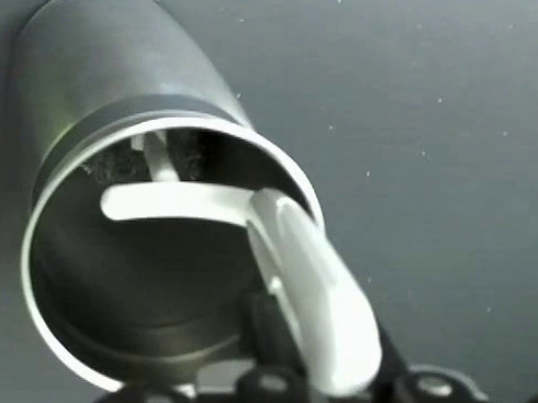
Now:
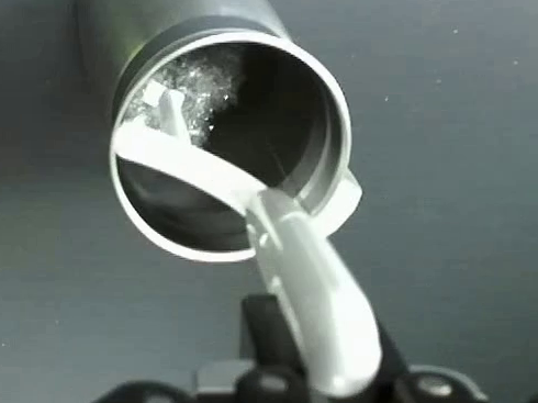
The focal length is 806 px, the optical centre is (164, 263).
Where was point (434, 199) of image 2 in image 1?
[419, 283]
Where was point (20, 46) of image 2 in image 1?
out of view
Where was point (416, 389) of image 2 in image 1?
on the gripper
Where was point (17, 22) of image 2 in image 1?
out of view
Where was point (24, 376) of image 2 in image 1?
out of view
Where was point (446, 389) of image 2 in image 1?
on the gripper
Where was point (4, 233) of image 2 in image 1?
out of view
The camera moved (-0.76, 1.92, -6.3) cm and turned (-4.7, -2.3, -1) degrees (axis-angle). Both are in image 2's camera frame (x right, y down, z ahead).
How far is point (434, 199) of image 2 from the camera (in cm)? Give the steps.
Match in image 1: (419, 283)
Lens distortion: small
Without the rotation = (419, 283) rotated by (4.7, 2.3, 1) degrees = (456, 221)
Disparity in x = 456 − 434 = 22 px
Pixels from centre = 456 − 164 = 292 px
Depth = (focal length × move right − pixels from centre × move ahead) ÷ disparity = (806 × (-0.76) − 292 × (-6.3)) ÷ 22 = (-612.56 − (-1839.6)) ÷ 22 = 1227.04 ÷ 22 = 55.8 cm
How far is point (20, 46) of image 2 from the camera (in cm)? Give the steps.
Match in image 1: out of view, so can't triangulate
Depth by eye ≈ 47.9 cm
